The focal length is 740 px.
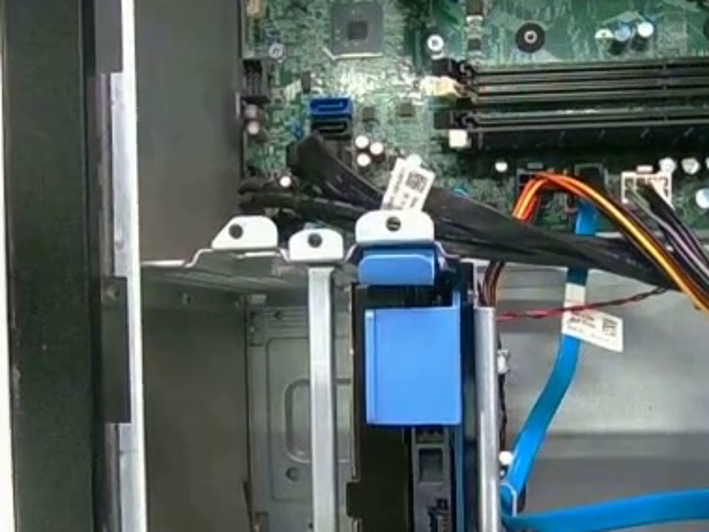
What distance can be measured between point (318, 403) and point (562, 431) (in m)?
0.175

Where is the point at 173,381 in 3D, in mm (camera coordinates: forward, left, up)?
(238, 58, -37)

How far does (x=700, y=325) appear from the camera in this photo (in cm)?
30.6

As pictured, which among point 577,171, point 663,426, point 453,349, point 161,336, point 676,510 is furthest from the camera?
point 663,426

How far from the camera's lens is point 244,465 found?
310mm

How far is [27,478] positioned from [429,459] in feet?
0.288

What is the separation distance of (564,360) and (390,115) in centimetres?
12.9

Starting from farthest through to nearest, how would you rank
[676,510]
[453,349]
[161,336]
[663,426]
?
1. [663,426]
2. [161,336]
3. [676,510]
4. [453,349]

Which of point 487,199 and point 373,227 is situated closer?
point 373,227

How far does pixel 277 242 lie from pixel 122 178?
3.6 cm

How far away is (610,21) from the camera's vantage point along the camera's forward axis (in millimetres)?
304

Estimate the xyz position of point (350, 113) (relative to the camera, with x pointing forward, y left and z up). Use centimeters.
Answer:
(31.3, 0.1, 6.2)

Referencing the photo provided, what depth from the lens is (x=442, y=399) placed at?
6.45 inches

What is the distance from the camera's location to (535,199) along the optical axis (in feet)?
0.890

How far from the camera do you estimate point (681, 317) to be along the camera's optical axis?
0.307 meters

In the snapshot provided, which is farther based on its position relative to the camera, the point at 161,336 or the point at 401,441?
the point at 161,336

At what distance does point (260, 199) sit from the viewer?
0.918 feet

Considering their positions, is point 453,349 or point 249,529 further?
point 249,529

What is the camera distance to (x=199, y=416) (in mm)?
259

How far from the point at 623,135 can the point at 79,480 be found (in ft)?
0.734

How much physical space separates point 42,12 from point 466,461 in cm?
13.7

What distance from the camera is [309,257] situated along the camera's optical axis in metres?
0.169

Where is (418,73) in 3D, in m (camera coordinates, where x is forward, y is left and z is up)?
(0.314, -0.027, 0.079)
